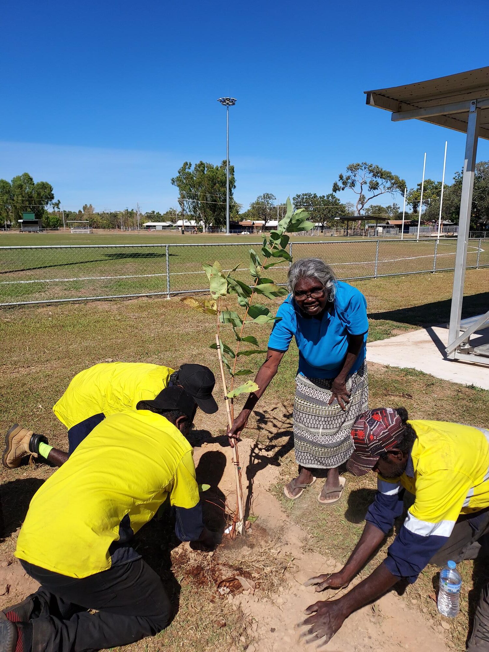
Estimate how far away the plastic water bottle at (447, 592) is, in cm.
235.5
